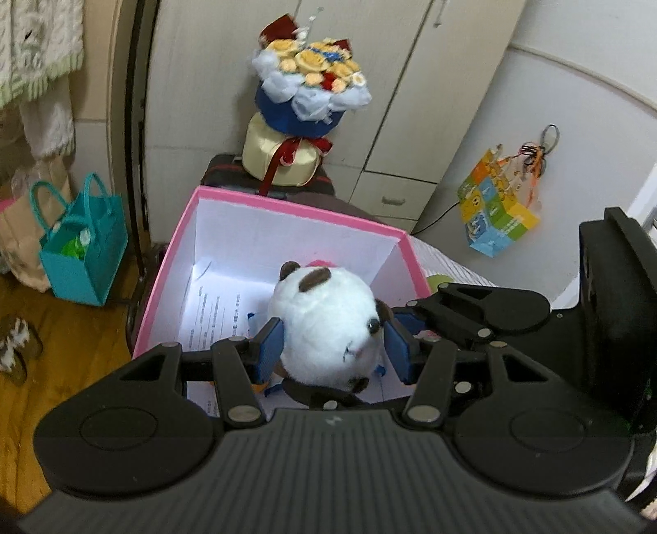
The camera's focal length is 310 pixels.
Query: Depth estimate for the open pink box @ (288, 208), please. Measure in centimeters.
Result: 26.7
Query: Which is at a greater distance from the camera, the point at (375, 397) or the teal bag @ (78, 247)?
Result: teal bag @ (78, 247)
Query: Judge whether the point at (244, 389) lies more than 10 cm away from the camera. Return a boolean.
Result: false
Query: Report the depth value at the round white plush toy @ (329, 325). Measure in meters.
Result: 0.144
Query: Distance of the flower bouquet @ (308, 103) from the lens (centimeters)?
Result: 52.4
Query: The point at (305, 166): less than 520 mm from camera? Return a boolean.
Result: false
